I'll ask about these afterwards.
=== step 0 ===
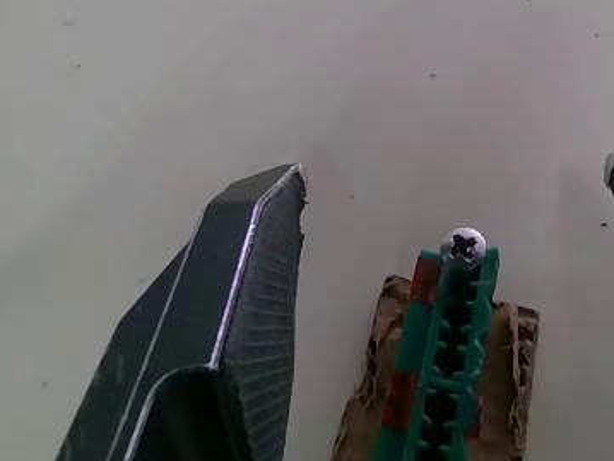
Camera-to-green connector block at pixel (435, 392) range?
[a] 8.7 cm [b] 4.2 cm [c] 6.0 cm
[a] 8.7 cm

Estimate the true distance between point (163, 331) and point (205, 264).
1.0 cm.

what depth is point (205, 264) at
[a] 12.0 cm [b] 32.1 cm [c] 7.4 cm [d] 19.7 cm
[c] 7.4 cm

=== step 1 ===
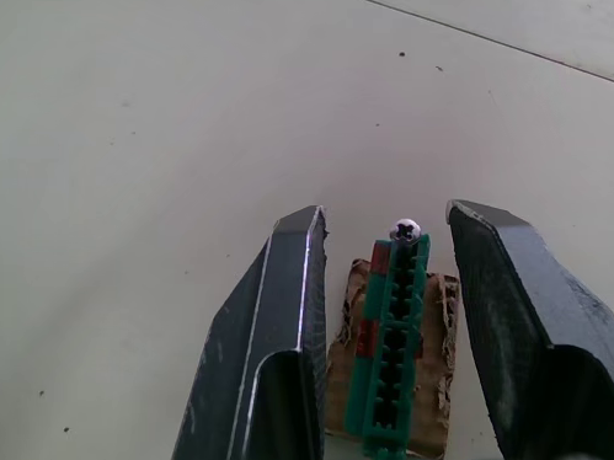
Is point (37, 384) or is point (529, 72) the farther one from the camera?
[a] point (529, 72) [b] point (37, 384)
[a] point (529, 72)

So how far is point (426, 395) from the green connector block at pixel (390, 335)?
1.4 cm.

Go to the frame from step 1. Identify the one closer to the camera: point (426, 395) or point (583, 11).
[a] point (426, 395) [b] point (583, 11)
[a] point (426, 395)

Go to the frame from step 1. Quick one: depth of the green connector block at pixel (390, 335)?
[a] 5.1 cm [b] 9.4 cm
[b] 9.4 cm

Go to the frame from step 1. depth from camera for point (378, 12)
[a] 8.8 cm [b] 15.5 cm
[b] 15.5 cm

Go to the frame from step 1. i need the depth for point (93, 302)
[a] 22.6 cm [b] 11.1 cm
[b] 11.1 cm

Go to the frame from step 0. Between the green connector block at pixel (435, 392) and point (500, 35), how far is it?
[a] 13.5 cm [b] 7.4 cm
[b] 7.4 cm

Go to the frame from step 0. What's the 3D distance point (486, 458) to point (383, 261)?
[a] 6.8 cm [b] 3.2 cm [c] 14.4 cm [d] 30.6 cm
[b] 3.2 cm

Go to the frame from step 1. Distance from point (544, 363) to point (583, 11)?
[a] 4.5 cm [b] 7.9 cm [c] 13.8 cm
[c] 13.8 cm

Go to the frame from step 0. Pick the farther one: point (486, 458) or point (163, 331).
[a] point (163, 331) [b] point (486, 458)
[b] point (486, 458)

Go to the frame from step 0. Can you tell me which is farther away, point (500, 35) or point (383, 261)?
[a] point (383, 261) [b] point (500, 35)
[b] point (500, 35)

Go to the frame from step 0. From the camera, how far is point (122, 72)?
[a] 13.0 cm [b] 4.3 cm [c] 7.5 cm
[a] 13.0 cm

